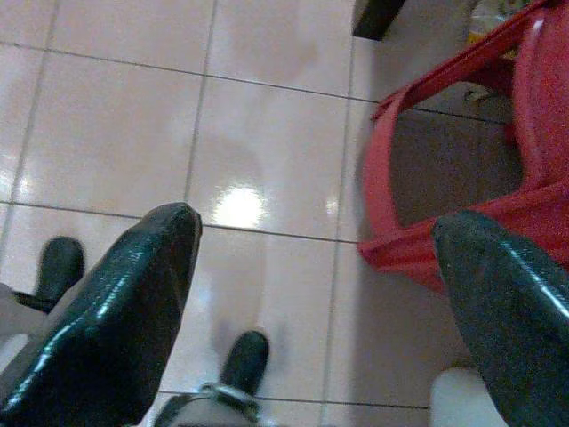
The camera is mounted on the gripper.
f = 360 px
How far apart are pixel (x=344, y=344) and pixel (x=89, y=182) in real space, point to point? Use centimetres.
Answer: Straight line: 54.6 cm.
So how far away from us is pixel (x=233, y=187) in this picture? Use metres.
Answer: Its depth is about 0.677 m.
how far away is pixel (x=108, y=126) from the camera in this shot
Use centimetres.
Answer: 66.3 cm, roughly.
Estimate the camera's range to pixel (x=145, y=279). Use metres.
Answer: Estimated at 0.065 m.
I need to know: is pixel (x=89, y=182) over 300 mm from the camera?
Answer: yep
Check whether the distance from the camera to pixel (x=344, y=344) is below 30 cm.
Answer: nope
